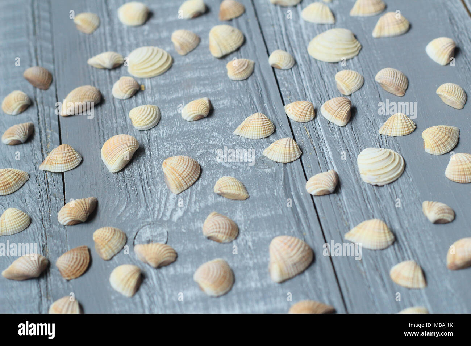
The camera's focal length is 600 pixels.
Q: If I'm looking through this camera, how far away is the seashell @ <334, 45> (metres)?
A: Roughly 0.403 metres.
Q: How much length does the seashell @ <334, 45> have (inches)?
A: That's around 1.4 inches.
